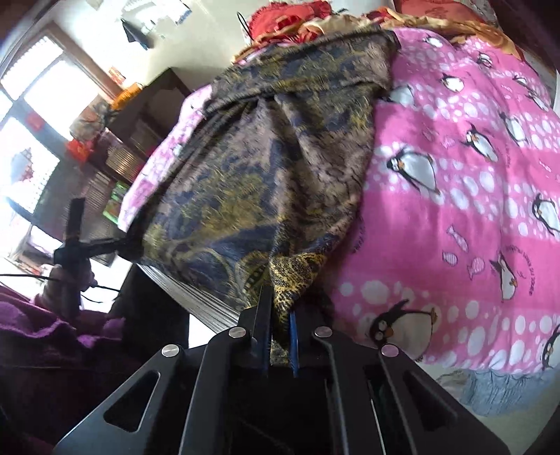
Compute the depth of the spot at (403, 114) in camera coordinates. Measure in millimetres. A rough figure will do.
Answer:
190 mm
Tell me how far into the scene the spot at (167, 75) sits, measured from the camera. Measure in millimetres. A rough figure will do.
Answer:
1325 mm
Find the distance between the spot at (304, 94) and the camera. Measure in millimetres. A rough figure will do.
Answer:
290 mm
Can you tell how much farther the camera is from the spot at (247, 87) than from the spot at (289, 106)? Measure in millimetres. A rough figure will do.
Answer:
88 mm
Depth to the spot at (240, 82), please. Measure in millimetres. A rough figure will do.
Answer:
382 mm
The spot at (124, 292): more than 500 mm from the lens or not?
Answer:
No
